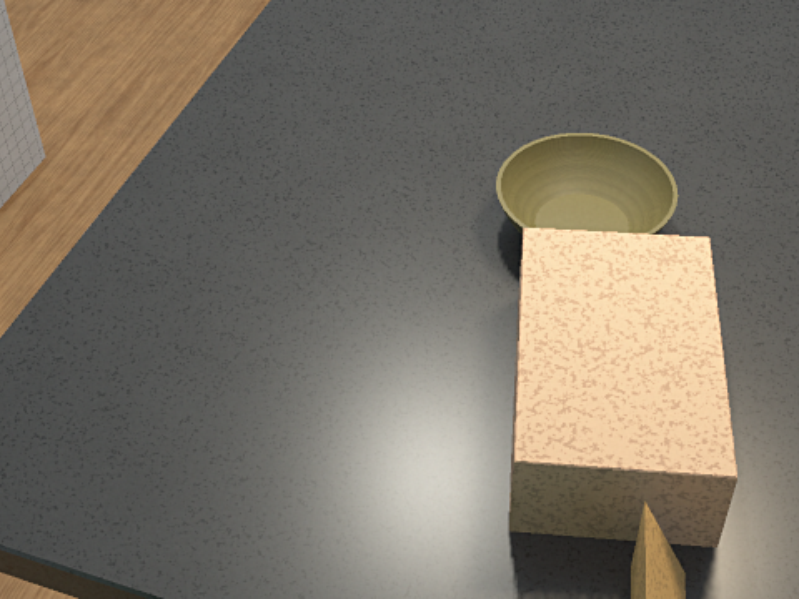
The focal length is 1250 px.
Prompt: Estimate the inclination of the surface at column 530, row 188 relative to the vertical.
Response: About 45 deg

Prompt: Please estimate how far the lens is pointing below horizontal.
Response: About 45 deg

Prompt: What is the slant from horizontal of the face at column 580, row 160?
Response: About 55 deg

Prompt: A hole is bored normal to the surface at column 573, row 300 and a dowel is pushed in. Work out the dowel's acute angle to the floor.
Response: About 90 deg

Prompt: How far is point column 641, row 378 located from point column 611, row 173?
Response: About 239 millimetres

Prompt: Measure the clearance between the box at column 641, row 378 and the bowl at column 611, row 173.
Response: About 13 millimetres

